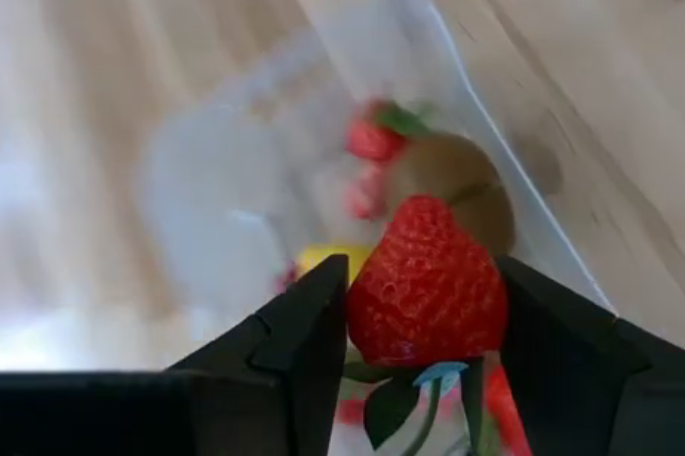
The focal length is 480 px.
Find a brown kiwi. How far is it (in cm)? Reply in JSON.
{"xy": [442, 169], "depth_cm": 19.7}
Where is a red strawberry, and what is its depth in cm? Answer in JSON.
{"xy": [426, 301], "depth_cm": 8.7}
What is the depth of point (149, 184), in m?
0.289
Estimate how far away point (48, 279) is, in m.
0.297
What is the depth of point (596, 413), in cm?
6.5
